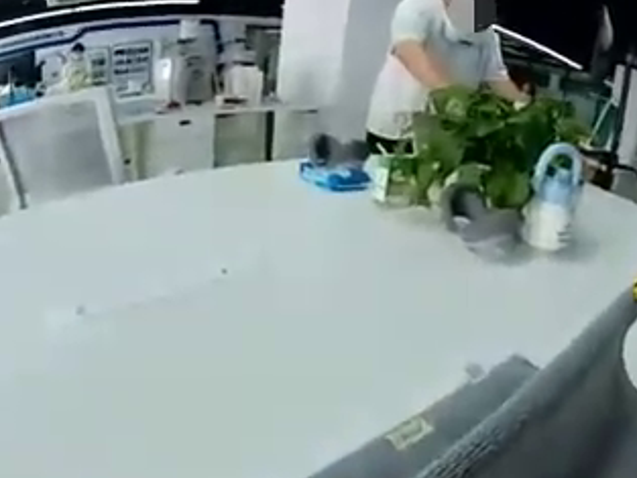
Is the spot at (x=373, y=55) in excess of 700 centimeters from the lens? Reply YES or NO.
NO
Is the spot at (x=487, y=72) less than 210 centimeters from the camera? Reply YES or NO.
YES
Tell me by how much the spot at (x=265, y=316) is farther from the camera than the spot at (x=37, y=442). Round it.
In this image, the spot at (x=265, y=316) is behind the spot at (x=37, y=442) by roughly 20 centimeters.
Find which of the spot at (x=448, y=236) and the spot at (x=155, y=401) lies farther from the camera.
Between the spot at (x=448, y=236) and the spot at (x=155, y=401), the greater distance from the camera belongs to the spot at (x=448, y=236).
Distance of the spot at (x=55, y=267) from camera < 30 centimeters? Reply YES or NO.
NO
So how far is the spot at (x=37, y=442) from the spot at (x=55, y=267)? Round it.
The spot at (x=37, y=442) and the spot at (x=55, y=267) sit about 37 centimeters from each other.
